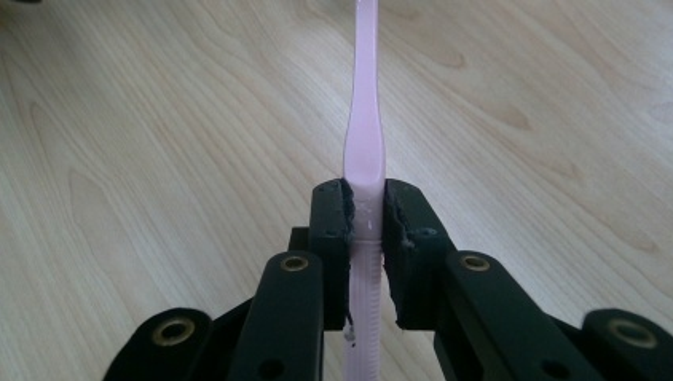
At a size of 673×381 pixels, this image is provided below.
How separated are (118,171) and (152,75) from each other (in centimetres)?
6.4

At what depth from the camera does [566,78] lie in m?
0.19

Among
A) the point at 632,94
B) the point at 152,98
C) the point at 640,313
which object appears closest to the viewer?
the point at 640,313

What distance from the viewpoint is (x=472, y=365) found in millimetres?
62

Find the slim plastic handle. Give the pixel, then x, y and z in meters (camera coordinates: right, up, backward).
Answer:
[366, 144], at (0.007, 0.012, -0.088)

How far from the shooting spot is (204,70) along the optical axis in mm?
215

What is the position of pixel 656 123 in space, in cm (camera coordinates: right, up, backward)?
(16.7, 3.5, -18.0)

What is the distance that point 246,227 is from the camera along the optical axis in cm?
19.0

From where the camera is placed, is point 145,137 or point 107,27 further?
point 107,27

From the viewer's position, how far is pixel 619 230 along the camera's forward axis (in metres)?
0.17

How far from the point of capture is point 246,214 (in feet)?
0.63

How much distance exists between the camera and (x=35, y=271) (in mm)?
197

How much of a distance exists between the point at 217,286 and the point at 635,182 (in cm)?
22.2

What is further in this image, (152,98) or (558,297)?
(152,98)

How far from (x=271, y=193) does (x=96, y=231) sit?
10.6 centimetres

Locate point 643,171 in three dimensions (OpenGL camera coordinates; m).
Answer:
(0.156, 0.010, -0.176)

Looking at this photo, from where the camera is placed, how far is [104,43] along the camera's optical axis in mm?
228

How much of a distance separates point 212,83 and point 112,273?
0.12 metres
